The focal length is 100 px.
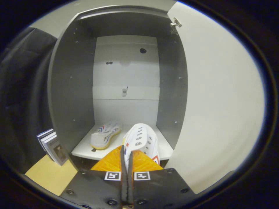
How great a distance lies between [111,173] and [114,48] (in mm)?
565

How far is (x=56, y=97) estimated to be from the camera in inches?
6.86

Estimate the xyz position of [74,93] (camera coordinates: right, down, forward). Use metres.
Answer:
(-0.218, -0.047, 0.268)

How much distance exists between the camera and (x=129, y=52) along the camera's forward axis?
0.434m

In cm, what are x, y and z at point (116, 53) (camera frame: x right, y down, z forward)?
(-11.1, -31.0, 42.8)

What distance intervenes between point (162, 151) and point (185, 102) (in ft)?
0.627

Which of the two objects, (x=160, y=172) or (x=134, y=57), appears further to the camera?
(x=134, y=57)

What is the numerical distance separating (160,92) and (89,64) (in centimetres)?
38.1

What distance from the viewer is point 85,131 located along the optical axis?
35.3 centimetres

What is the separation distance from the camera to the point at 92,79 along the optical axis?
42.6cm

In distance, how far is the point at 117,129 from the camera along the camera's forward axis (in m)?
0.358

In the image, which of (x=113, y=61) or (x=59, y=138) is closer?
(x=59, y=138)

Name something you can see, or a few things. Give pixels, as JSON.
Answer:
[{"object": "yellow worktop", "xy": [51, 175]}]

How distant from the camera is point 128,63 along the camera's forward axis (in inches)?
17.50

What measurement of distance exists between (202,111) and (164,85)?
0.273 meters

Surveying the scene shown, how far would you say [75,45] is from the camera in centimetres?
20.6

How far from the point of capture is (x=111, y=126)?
378mm

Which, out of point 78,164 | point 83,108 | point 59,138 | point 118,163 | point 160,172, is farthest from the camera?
point 83,108
